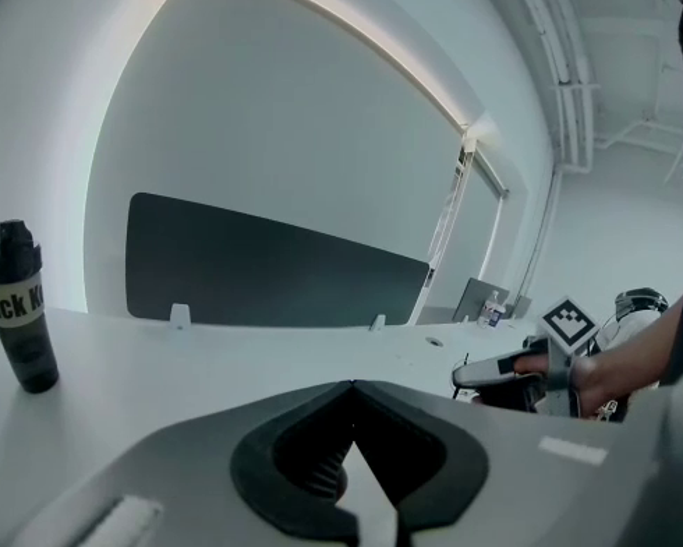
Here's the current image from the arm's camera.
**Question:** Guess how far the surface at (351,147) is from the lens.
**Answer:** Roughly 62.2 centimeters from the viewpoint.

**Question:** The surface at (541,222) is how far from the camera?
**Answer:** Close to 182.1 centimeters.

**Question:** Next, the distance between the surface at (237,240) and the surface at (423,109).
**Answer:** 87.5 centimeters

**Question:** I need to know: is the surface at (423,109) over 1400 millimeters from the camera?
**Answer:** no

